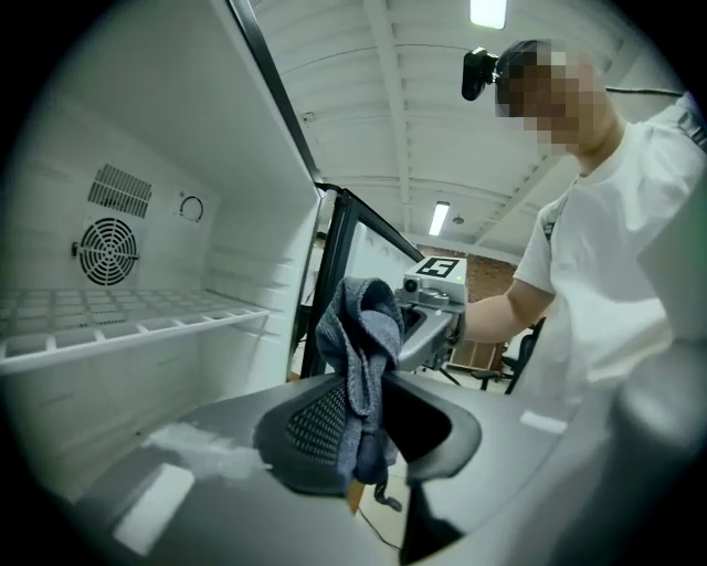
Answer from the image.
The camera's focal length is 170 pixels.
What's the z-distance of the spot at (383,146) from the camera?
173.0 cm
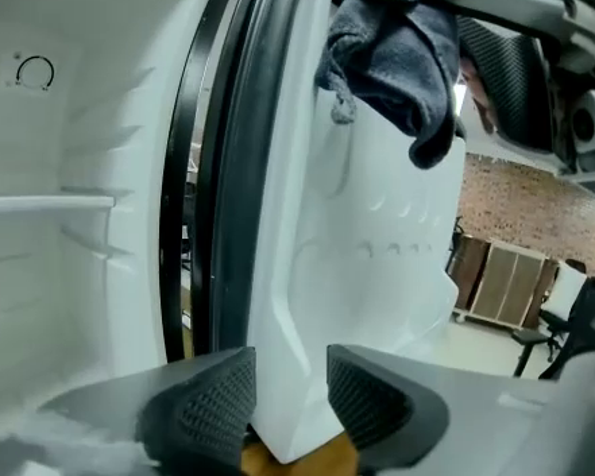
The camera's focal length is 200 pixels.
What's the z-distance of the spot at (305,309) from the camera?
15.9 cm
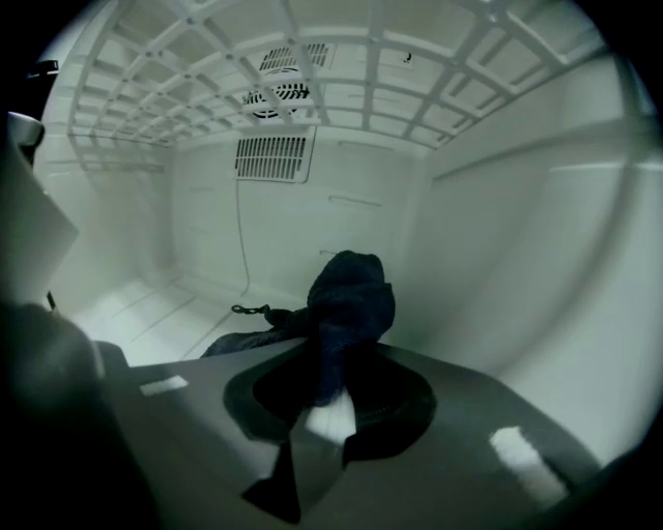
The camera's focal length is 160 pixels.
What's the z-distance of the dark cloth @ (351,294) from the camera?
9.5 cm
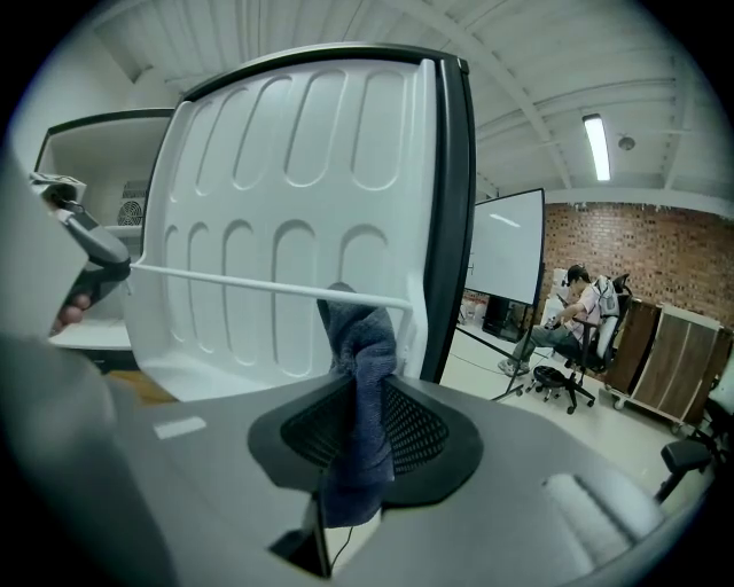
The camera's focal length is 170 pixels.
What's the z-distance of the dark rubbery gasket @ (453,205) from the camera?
11.9 cm
